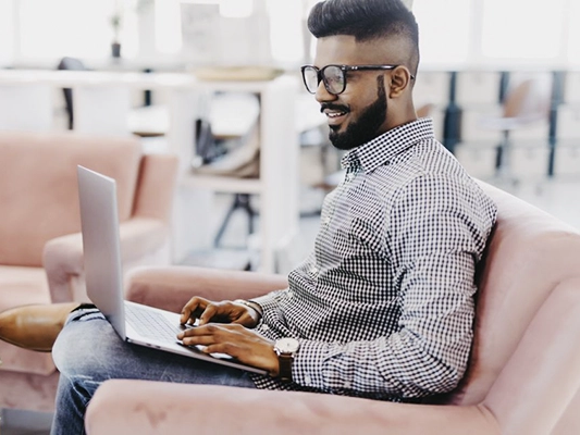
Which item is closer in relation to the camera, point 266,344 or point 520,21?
point 266,344

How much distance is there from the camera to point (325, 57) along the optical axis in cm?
150

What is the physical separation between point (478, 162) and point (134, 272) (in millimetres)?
5423

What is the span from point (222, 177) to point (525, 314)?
2058mm

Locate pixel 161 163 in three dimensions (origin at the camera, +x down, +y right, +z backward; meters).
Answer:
(-0.19, -0.46, -2.74)

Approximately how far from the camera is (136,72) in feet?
23.1

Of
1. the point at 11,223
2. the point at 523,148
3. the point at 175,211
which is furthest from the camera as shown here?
the point at 523,148

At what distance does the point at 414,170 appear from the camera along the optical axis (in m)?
1.38

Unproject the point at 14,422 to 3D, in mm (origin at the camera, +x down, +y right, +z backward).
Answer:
(620, -832, -2310)

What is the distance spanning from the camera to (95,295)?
1.58 meters

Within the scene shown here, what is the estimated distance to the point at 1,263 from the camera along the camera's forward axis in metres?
2.66

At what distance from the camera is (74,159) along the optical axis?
8.88 feet

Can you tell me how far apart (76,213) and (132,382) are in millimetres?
1492

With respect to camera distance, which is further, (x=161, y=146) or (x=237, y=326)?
(x=161, y=146)

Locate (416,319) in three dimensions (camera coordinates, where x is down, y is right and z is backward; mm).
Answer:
(167, 207, -1262)

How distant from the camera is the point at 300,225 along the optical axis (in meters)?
5.35

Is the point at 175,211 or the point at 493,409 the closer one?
the point at 493,409

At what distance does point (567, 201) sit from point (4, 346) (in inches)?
194

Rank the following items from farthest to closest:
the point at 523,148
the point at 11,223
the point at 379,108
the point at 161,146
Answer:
the point at 523,148 > the point at 161,146 > the point at 11,223 > the point at 379,108

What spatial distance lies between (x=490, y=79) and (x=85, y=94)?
182 inches

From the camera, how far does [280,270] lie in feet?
10.9

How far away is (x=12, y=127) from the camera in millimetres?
3203

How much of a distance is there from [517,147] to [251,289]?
5531 mm
